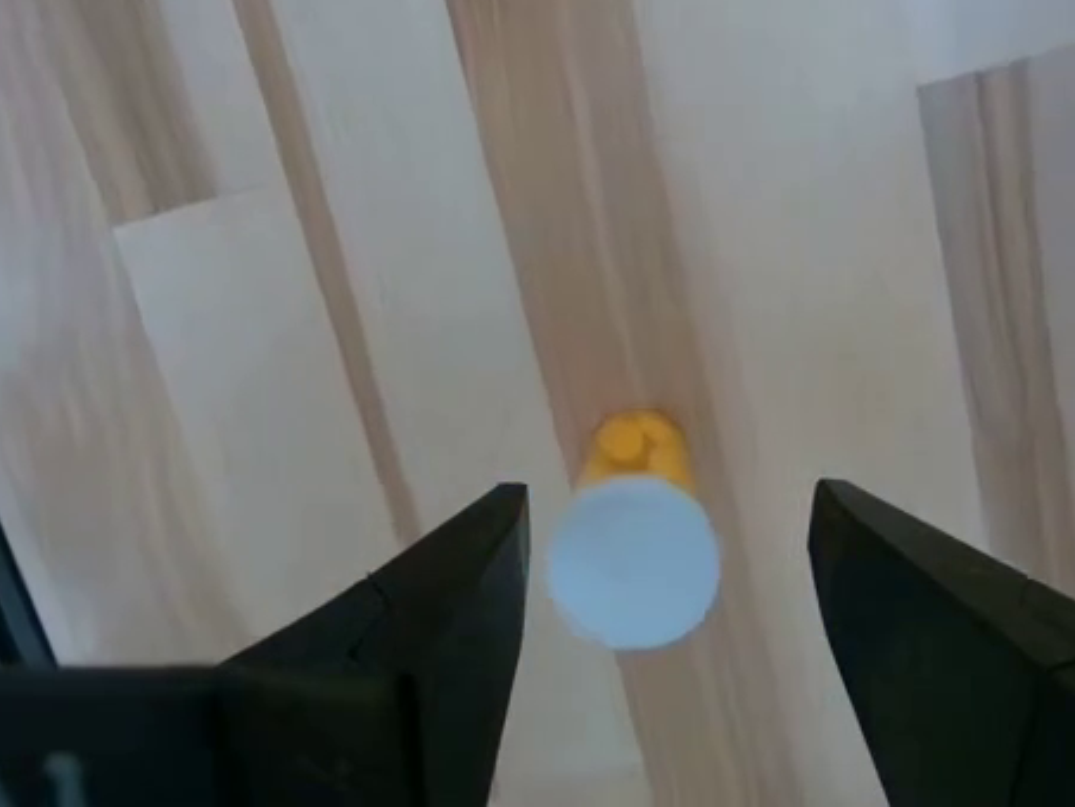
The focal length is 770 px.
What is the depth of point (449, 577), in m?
0.07
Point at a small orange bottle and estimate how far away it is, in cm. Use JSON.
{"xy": [634, 554], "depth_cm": 11.7}
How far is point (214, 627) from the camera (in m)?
0.19
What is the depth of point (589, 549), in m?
0.12
